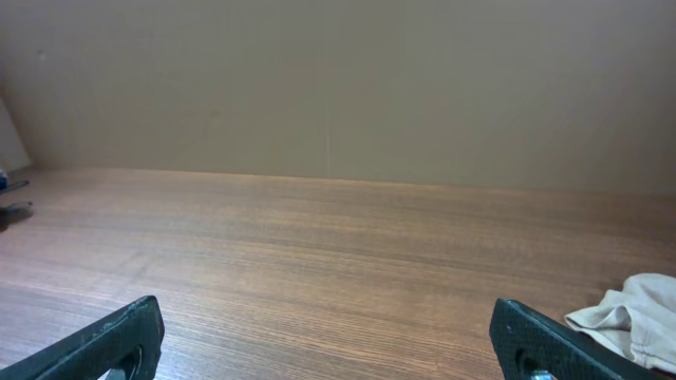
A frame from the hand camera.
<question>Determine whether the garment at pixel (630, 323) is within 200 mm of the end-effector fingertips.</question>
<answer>no</answer>
